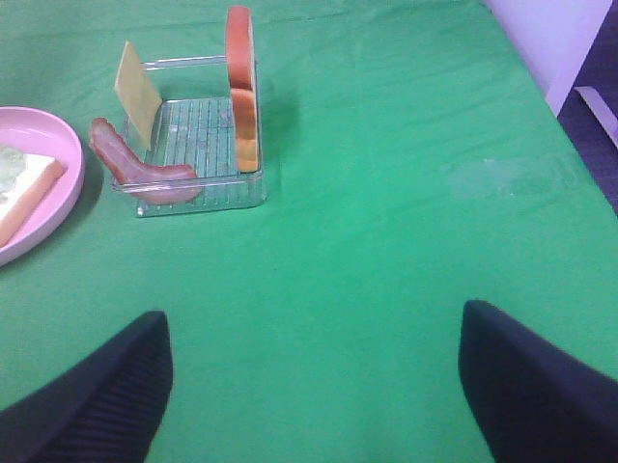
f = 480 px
[request] Work out how far left or right the green cloth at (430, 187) is from the claw. Report lengths in centimeters. A rough figure will do.
[reply] 13 cm to the right
[request] Please tell me the depth of the green cloth as seen from the camera. Report lengths in centimeters. A rough figure will do.
[reply] about 47 cm
